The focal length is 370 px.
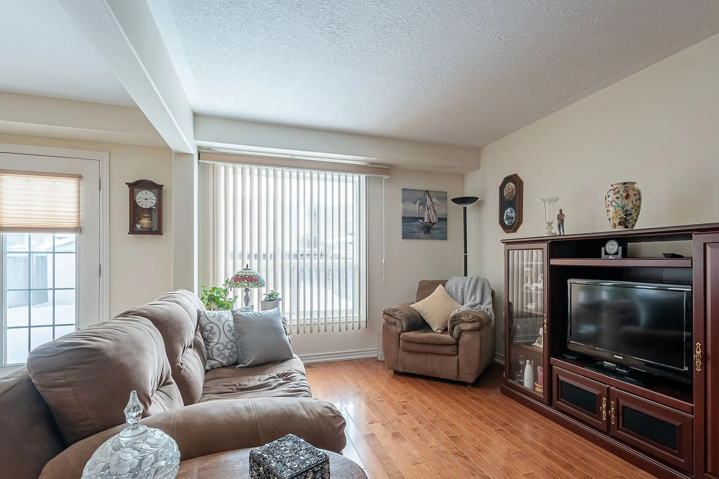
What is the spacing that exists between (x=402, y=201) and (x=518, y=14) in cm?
277

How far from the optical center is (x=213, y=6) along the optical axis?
7.00 ft

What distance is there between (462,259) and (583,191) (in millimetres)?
1940

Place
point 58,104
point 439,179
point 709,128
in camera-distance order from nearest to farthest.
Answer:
point 709,128 → point 58,104 → point 439,179

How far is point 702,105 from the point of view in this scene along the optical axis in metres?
2.26

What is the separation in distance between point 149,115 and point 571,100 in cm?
340

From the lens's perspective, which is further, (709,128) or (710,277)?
(709,128)

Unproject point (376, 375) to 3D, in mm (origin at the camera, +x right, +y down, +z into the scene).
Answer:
(196, 1449, 3793)

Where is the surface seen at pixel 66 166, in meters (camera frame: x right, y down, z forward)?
(-2.78, -0.69, 3.69)

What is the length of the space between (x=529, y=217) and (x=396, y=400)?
91.2 inches

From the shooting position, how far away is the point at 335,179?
4.49m

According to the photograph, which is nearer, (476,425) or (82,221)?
(476,425)

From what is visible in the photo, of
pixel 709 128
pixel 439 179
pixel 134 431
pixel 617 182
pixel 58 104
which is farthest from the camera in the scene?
pixel 439 179

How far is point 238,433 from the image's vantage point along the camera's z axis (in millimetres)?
1277

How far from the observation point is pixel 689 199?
232 centimetres

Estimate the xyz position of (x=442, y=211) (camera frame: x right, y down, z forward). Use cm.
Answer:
(113, -37, 484)

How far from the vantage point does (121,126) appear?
11.5ft

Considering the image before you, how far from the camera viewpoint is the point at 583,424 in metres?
2.42

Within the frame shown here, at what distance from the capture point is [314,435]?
4.39ft

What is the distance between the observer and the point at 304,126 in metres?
3.98

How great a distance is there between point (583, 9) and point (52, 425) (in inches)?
120

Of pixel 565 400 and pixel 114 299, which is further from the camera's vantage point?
pixel 114 299

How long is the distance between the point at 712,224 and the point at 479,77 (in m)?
1.81
